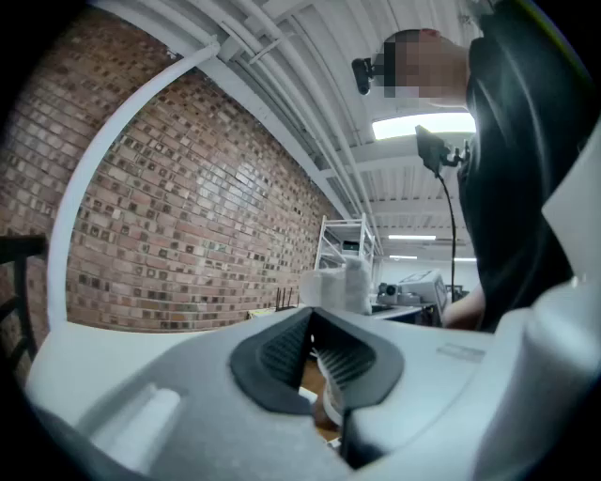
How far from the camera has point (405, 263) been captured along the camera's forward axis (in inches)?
146.62

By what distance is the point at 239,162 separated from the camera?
966mm

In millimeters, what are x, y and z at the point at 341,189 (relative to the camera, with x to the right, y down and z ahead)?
(721, -951, 2585)

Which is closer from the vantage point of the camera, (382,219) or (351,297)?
(351,297)

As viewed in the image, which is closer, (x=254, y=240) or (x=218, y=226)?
(x=218, y=226)

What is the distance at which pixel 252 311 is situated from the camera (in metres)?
1.056

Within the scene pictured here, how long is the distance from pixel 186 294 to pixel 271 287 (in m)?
0.739

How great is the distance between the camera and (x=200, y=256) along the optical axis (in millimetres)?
770

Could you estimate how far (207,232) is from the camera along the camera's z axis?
80.7cm

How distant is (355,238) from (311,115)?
5.758ft

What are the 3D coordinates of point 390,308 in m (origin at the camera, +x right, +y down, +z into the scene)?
(0.133, 0.108, 0.184)

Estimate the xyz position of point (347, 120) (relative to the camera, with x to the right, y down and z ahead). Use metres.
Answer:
(0.533, -1.432, 1.376)

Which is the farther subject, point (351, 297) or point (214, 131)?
point (214, 131)

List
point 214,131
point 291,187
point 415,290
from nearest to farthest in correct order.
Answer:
point 415,290 < point 214,131 < point 291,187

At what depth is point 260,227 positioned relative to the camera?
117.3 cm

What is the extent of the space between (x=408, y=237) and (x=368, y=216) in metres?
1.389

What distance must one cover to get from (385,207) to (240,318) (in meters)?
3.140

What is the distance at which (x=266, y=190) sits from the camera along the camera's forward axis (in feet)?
3.943

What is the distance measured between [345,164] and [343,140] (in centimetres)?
49.0

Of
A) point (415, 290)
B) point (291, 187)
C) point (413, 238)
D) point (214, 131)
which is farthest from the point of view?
point (413, 238)

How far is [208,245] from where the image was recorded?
2.680ft

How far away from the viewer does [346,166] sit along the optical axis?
5.839 ft

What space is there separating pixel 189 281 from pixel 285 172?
1.274 m
